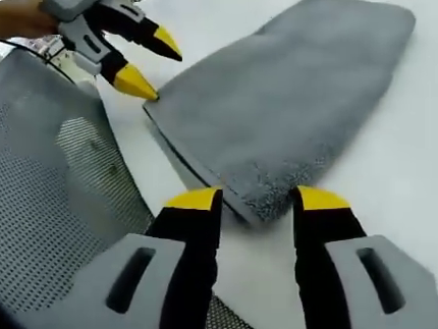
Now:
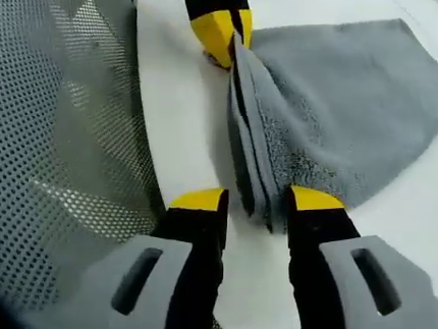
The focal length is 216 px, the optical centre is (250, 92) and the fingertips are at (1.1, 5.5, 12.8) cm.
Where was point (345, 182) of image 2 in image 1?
[306, 164]
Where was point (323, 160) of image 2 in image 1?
[267, 153]
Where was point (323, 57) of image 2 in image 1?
[248, 63]
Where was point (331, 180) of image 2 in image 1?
[289, 168]
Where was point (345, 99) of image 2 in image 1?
[279, 85]
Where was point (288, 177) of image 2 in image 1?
[243, 183]
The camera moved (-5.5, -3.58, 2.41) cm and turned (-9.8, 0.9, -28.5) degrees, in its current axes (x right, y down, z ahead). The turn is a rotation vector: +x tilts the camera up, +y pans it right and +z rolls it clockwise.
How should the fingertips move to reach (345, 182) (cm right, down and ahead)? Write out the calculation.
Same point in image 1: (306, 164)
Lens distortion: too large to triangulate
Depth: about 13.5 cm
Right of the camera: about 6.9 cm
Down from the camera: about 6.5 cm
Offset = (right, down, depth) - fingertips = (6.9, 6.5, 13.5) - (1.1, 5.5, 12.8) = (5.8, 1.0, 0.7) cm
Between the fingers? no
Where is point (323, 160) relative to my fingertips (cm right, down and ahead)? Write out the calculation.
Same point in image 1: (267, 153)
Lens distortion: too large to triangulate
Depth: about 13.9 cm
Right of the camera: about 5.1 cm
Down from the camera: about 4.7 cm
Offset = (right, down, depth) - fingertips = (5.1, 4.7, 13.9) - (1.1, 5.5, 12.8) = (4.0, -0.8, 1.1) cm
Between the fingers? maybe
